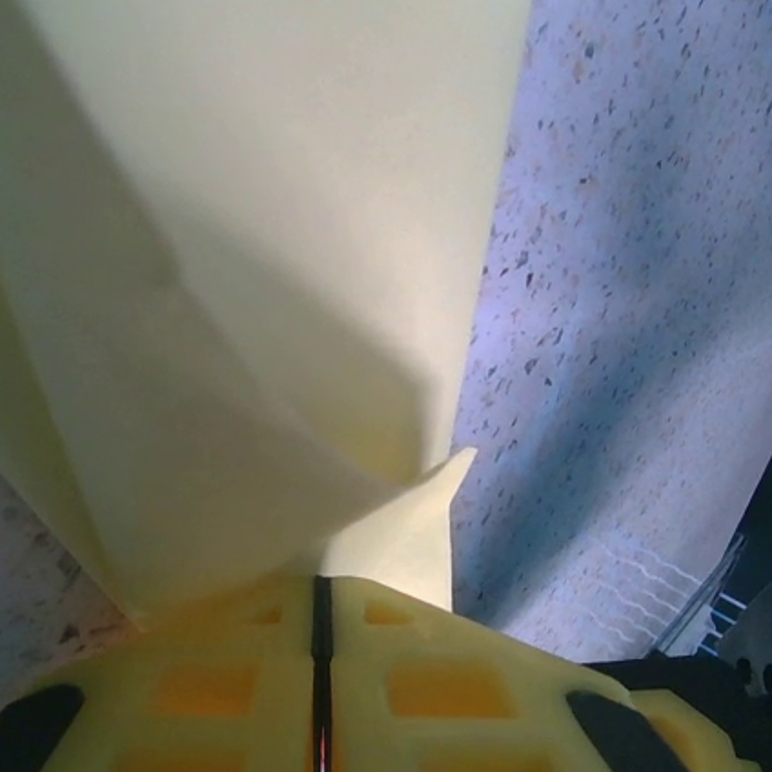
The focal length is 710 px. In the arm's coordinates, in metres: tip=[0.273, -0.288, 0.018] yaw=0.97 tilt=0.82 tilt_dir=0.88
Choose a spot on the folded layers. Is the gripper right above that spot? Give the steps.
Folded layers: at (223, 190)
Where the gripper would land: (282, 580)
Gap right in the image ≈ -0.006 m
Gap up in the image ≈ 0.057 m
Image right, in the arm's axes = (cos(yaw), sin(yaw)) = (cos(0.97), sin(0.97)) = (0.565, 0.825)
Image up, in the arm's axes = (-sin(yaw), cos(yaw)) = (-0.825, 0.565)
Move = gap right × image right + gap up × image up = -0.006 × (0.565, 0.825) + 0.057 × (-0.825, 0.565) = (-0.050, 0.027) m
Target = tip + move = (0.273, -0.288) + (-0.050, 0.027) = (0.223, -0.261) m
Length of the move = √((-0.050)² + 0.027²) = 0.057 m
Lined up (within 0.02 m)? 0.057 ≥ 0.02, so no
